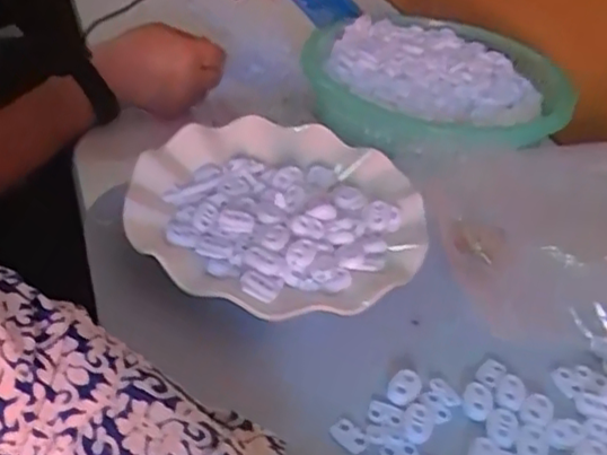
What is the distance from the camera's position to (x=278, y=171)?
0.491 meters

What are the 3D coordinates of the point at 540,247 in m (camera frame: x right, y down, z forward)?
(0.153, 0.013, 0.475)

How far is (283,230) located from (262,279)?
0.133 feet

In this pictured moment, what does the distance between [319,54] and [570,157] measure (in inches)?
11.07

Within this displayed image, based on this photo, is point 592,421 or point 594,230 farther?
point 594,230

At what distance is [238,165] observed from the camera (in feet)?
1.616

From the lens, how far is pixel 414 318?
0.435 m

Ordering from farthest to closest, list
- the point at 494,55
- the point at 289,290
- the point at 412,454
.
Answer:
the point at 494,55, the point at 289,290, the point at 412,454

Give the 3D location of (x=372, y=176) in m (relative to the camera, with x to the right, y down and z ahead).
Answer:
(0.048, -0.036, 0.510)

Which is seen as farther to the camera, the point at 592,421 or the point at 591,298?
the point at 591,298

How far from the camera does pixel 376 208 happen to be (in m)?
0.472

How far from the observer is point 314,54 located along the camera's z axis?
770 mm

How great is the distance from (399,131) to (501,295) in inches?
7.58

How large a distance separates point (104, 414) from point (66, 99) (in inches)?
16.97

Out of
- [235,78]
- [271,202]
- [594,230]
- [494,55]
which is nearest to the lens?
[271,202]

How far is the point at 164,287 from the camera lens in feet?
1.346

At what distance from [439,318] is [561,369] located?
0.072 metres

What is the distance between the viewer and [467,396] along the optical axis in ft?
1.290

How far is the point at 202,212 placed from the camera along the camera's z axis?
448 mm

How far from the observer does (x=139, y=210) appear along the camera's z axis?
0.436m

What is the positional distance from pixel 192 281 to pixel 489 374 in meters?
0.171

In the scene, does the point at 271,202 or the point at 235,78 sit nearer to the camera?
the point at 271,202

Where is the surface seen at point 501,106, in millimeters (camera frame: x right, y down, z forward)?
(181, -111, 672)
